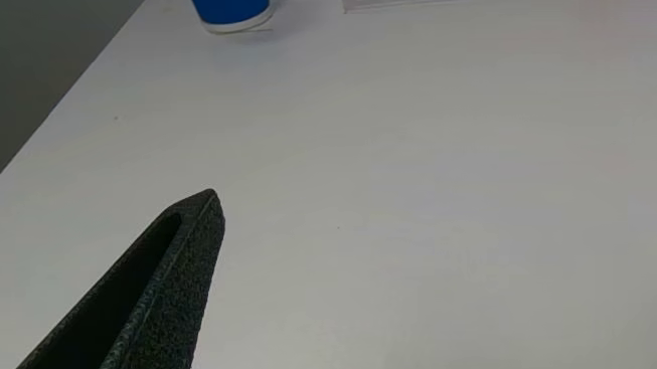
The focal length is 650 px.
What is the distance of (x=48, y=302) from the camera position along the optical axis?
33.2 centimetres

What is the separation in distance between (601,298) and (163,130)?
30.5cm

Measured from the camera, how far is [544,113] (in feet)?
1.25

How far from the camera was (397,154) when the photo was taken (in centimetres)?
37.5

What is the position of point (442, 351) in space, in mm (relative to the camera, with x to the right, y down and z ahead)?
(47, 68, 257)

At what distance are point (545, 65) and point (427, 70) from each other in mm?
81

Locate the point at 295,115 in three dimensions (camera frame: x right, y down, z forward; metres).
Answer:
(-0.019, -0.045, 0.435)

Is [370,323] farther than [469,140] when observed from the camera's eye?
No

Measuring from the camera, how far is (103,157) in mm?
436

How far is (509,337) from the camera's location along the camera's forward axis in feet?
0.84

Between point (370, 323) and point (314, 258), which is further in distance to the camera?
point (314, 258)

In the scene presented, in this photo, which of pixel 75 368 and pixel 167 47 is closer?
pixel 75 368

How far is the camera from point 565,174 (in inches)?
13.04

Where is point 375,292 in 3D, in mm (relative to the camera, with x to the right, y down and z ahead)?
(22, 49, 291)

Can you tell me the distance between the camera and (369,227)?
1.078 ft

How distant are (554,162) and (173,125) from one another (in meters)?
0.25

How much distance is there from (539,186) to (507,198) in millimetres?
20

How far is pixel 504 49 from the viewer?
456 mm

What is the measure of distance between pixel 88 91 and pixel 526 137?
1.092 ft

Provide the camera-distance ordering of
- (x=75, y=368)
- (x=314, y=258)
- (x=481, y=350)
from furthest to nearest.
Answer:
(x=314, y=258), (x=481, y=350), (x=75, y=368)

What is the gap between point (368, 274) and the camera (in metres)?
0.30

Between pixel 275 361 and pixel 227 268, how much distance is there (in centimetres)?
6.7

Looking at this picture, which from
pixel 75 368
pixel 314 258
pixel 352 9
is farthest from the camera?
pixel 352 9
